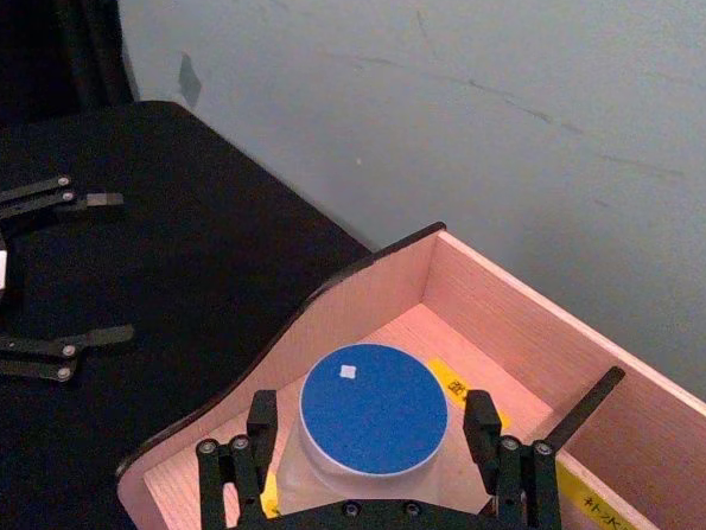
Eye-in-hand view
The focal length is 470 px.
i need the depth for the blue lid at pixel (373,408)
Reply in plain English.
The blue lid at pixel (373,408) lies at roughly 14.8 centimeters from the camera.
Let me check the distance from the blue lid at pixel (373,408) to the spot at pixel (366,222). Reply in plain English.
A straight line from the blue lid at pixel (373,408) to the spot at pixel (366,222) would be 32.0 centimeters long.
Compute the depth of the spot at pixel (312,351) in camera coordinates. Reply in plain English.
Seen from the camera, the spot at pixel (312,351) lies at a depth of 23.3 centimeters.
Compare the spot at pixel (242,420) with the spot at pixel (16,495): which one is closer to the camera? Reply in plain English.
Between the spot at pixel (242,420) and the spot at pixel (16,495), the one more in the foreground is the spot at pixel (242,420).
